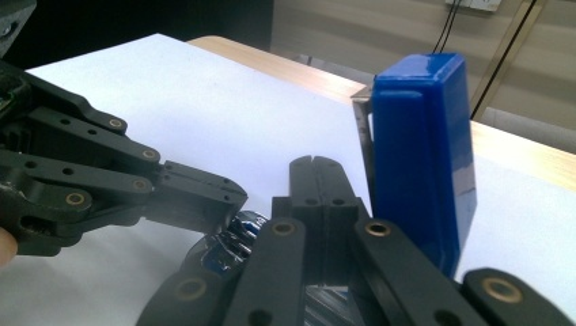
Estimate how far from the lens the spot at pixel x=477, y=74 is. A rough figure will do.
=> 115 centimetres
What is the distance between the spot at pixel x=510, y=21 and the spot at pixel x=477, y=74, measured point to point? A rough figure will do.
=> 20 centimetres
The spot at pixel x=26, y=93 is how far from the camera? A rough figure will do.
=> 12 centimetres
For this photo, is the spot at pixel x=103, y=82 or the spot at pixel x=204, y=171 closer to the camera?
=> the spot at pixel x=204, y=171
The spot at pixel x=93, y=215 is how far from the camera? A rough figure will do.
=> 10 centimetres
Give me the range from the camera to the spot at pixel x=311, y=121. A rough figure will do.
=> 28 centimetres
